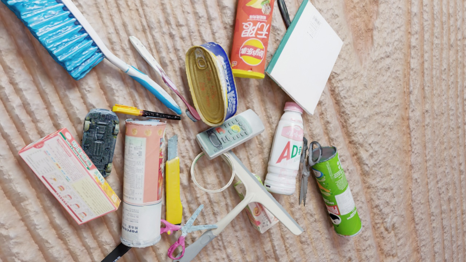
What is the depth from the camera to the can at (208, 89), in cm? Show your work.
Edges: (202, 44), (221, 123)
Physical size across the view ~ 14.9 cm
Apparent size = sqrt((221 - 202)**2 + (123 - 44)**2) = 81 px
Focal length ~ 330 px
Distance from the camera = focal length * physical size / apparent size = 330 * 14.9 / 81 = 60.7 cm
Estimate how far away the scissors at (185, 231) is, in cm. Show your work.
Edges: (203, 204), (170, 258)
Physical size across the view ~ 12.0 cm
Apparent size = sqrt((203 - 170)**2 + (258 - 204)**2) = 63 px
Distance from the camera = focal length * physical size / apparent size = 330 * 12.0 / 63 = 62.9 cm
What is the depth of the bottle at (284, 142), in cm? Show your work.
Edges: (295, 103), (278, 193)
Physical size across the view ~ 20.0 cm
Apparent size = sqrt((295 - 278)**2 + (193 - 103)**2) = 92 px
Distance from the camera = focal length * physical size / apparent size = 330 * 20.0 / 92 = 71.7 cm
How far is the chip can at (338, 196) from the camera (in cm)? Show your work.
Edges: (320, 147), (350, 236)
Physical size across the view ~ 22.9 cm
Apparent size = sqrt((350 - 320)**2 + (236 - 147)**2) = 94 px
Distance from the camera = focal length * physical size / apparent size = 330 * 22.9 / 94 = 80.4 cm
